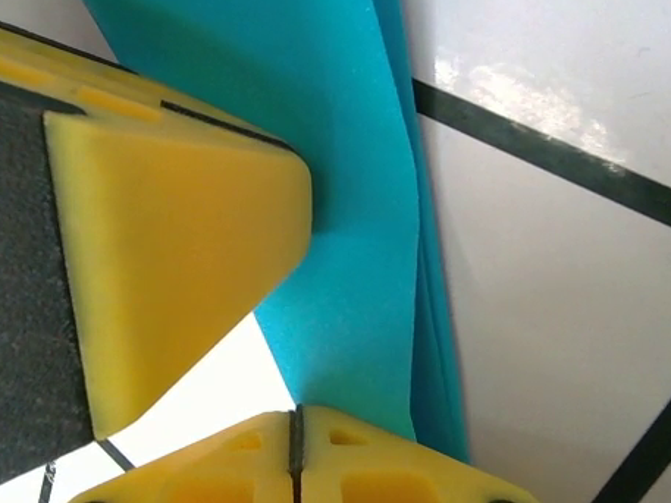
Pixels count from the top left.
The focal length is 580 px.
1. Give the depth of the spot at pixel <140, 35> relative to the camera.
10 cm
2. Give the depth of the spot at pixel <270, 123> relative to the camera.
9 cm
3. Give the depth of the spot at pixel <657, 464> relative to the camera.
8 cm
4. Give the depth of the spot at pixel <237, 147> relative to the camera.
7 cm
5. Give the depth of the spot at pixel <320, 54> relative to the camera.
8 cm
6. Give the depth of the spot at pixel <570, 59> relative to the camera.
7 cm
